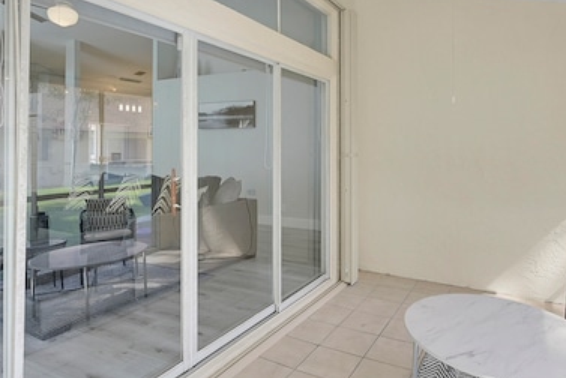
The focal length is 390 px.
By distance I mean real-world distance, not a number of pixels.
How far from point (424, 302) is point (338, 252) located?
5.84 ft

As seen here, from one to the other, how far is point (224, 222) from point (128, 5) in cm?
158

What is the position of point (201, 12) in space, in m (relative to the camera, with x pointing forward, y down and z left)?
(2.35, -1.09, 0.48)

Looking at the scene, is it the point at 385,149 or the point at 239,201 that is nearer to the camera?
the point at 239,201

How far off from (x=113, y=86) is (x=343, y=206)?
105 inches

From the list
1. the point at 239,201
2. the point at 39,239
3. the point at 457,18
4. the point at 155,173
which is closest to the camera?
the point at 39,239

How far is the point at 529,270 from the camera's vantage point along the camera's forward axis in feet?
12.0

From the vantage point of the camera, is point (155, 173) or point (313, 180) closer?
point (155, 173)

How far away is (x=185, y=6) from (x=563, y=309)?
4.04 m

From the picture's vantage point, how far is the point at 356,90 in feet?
13.9

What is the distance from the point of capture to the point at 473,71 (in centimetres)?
365

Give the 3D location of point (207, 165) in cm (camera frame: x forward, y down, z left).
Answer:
(265, -17, 47)

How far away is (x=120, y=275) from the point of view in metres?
2.50

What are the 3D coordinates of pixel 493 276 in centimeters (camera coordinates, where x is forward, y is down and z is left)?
(383, 88, -215)

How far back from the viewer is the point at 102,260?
237 centimetres

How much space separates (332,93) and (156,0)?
7.31 ft

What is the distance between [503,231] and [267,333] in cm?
246

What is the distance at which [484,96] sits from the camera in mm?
3639

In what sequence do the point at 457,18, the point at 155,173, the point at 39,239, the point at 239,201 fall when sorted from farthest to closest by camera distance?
the point at 457,18, the point at 239,201, the point at 155,173, the point at 39,239

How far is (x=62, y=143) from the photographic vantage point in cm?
196

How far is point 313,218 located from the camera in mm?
3935

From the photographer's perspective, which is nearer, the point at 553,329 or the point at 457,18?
the point at 553,329

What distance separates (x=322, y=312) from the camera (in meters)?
3.59
